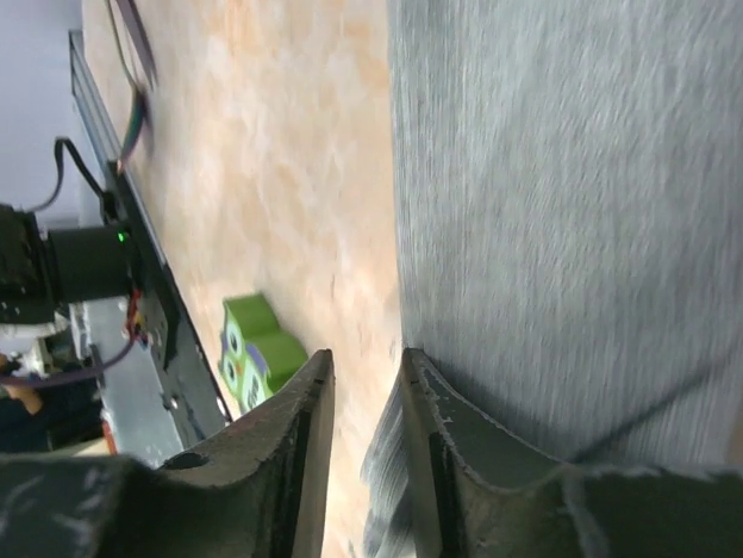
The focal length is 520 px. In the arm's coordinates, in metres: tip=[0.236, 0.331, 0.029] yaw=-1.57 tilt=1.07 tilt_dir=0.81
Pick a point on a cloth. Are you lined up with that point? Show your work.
Cloth: at (587, 110)
Where the gripper would land if it went straight down: (405, 351)
Gap right in the picture ≈ 0.059 m
Gap up in the picture ≈ 0.064 m
Picture right, in the arm's axes = (cos(yaw), sin(yaw)) = (cos(-1.57), sin(-1.57)) = (0.001, -1.000)
Picture up, in the arm's axes = (-sin(yaw), cos(yaw)) = (1.000, 0.001)
Move = gap right × picture right + gap up × picture up = 0.059 × (0.001, -1.000) + 0.064 × (1.000, 0.001) = (0.064, -0.059) m
New position = tip + move = (0.236, 0.331) + (0.064, -0.059) = (0.300, 0.272) m
Length of the move = √(0.064² + (-0.059)²) = 0.087 m
Lined up (within 0.02 m)? 0.087 ≥ 0.02, so no
